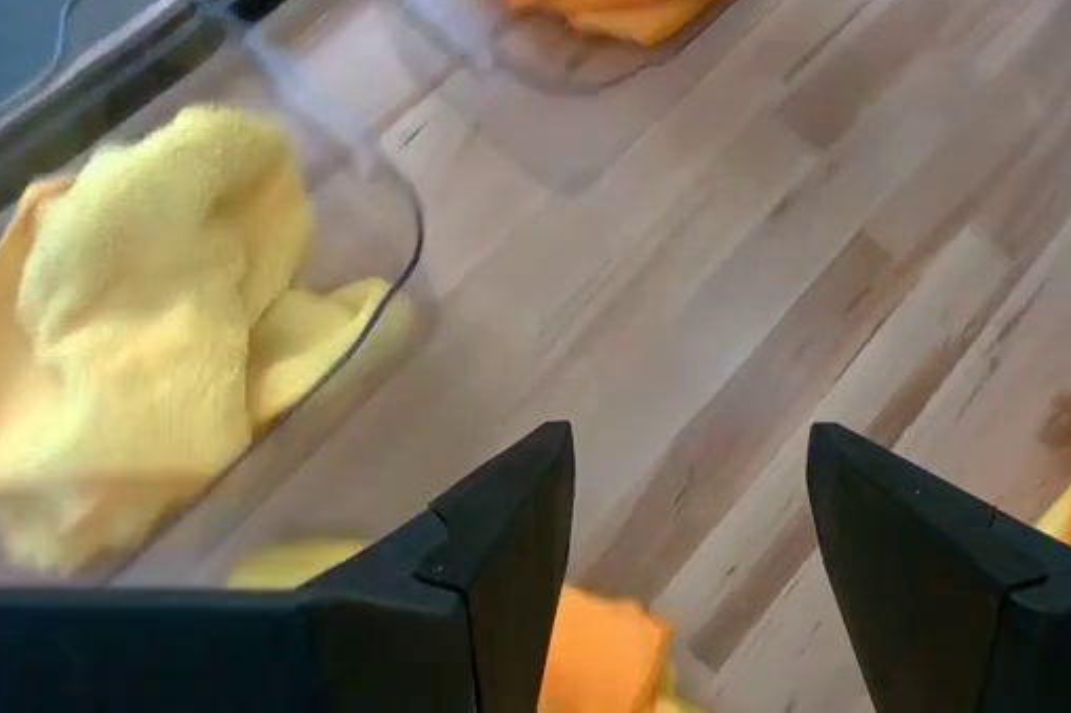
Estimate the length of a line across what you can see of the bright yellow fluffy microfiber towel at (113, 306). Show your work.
Real span ~ 13.7 cm
Endpoints: (22, 199), (239, 454)
Apparent span = sqrt((239 - 22)**2 + (454 - 199)**2) = 335 px
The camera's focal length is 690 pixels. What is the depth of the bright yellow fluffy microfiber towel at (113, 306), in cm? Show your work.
Depth = focal length * real span / apparent span = 690 * 13.7 / 335 = 28.2 cm
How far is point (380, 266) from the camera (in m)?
0.349
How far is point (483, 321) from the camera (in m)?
0.349
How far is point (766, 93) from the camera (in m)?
0.400
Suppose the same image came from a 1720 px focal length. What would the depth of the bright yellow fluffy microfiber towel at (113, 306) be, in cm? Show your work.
Depth = focal length * real span / apparent span = 1720 * 13.7 / 335 = 70.3 cm
